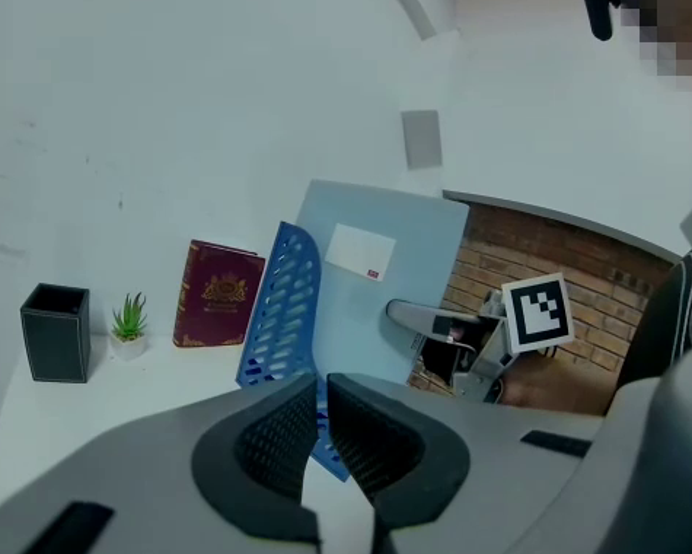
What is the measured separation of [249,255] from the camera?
42.9cm

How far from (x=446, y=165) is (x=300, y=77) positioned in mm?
634

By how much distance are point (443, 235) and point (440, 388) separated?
844 mm

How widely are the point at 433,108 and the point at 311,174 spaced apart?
562 millimetres

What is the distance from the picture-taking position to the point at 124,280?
27.9 centimetres

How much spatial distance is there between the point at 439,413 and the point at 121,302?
0.49 metres

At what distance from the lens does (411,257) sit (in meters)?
0.26

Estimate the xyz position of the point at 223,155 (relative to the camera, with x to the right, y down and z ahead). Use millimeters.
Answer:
(-232, -237, 350)

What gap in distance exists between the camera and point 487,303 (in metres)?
0.24

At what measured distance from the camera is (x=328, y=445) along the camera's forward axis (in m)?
0.26

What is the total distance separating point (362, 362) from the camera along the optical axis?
261 mm

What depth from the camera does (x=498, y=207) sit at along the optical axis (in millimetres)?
816

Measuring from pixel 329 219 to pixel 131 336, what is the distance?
37.6cm

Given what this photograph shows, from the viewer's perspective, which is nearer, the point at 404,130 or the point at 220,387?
the point at 220,387

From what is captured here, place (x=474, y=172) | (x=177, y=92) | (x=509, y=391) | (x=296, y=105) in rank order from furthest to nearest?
(x=474, y=172) > (x=296, y=105) > (x=177, y=92) > (x=509, y=391)

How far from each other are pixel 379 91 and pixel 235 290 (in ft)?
2.50

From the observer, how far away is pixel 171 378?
0.939 ft

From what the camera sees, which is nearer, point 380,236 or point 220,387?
point 380,236

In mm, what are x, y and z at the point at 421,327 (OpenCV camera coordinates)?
(82, 54, 232)

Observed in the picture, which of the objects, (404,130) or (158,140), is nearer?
(158,140)

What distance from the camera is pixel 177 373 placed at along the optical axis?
0.990 ft

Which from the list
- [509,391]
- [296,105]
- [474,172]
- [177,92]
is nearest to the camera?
[509,391]

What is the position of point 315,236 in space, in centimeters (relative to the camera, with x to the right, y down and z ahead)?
(-4.2, -5.6, 29.9)
